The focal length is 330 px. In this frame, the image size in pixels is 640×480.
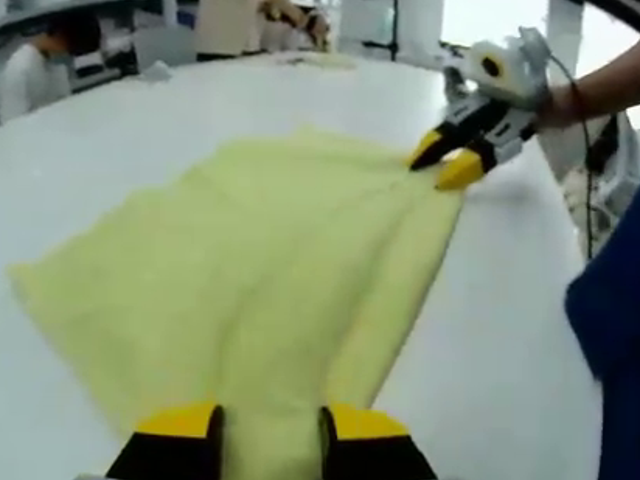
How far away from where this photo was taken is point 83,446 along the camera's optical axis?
8.7cm

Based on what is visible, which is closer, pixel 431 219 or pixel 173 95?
pixel 431 219

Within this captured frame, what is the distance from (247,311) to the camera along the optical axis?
15.6cm

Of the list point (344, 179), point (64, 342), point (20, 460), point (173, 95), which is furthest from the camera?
point (173, 95)

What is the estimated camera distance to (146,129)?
0.394m

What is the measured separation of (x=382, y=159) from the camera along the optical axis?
13.34 inches

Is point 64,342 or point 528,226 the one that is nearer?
point 64,342

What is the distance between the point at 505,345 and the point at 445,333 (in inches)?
1.57

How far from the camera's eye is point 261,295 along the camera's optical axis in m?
0.166

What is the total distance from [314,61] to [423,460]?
129.2 cm

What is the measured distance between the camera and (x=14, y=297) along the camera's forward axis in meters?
0.139

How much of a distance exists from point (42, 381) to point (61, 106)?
0.855m

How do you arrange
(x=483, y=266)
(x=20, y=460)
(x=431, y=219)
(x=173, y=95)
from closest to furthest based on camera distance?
1. (x=20, y=460)
2. (x=483, y=266)
3. (x=431, y=219)
4. (x=173, y=95)

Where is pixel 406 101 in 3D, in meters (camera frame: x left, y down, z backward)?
(-0.192, -0.295, -0.651)

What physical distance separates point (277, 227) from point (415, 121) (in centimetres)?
39.2

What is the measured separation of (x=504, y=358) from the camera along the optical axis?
151mm

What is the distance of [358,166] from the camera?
1.031 ft

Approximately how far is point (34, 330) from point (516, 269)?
1.041 feet

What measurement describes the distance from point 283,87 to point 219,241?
21.77 inches

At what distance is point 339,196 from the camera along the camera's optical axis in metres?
0.262

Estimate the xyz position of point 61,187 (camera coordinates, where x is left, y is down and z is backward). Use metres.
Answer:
(0.257, -0.059, -0.255)

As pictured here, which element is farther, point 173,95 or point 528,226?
point 173,95

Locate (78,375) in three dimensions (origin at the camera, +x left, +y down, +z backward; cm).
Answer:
(11.0, 6.2, -11.3)
